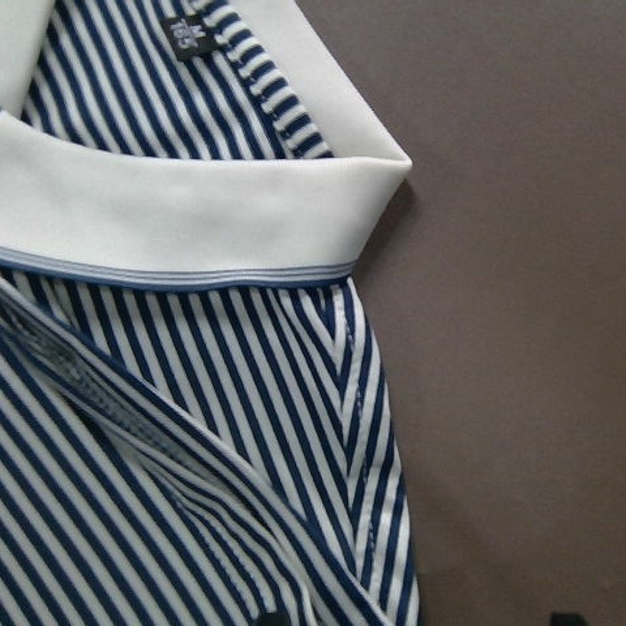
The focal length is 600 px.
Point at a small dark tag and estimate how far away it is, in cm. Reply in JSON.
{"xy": [191, 39], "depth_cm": 19.8}
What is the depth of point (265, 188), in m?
0.188
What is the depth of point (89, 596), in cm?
17.2
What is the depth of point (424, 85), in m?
0.204
